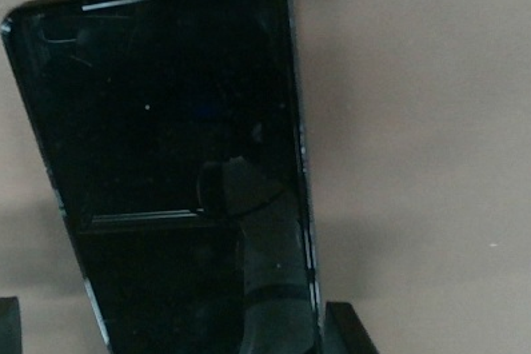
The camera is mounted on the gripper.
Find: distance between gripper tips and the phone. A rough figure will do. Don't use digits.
Five centimetres.
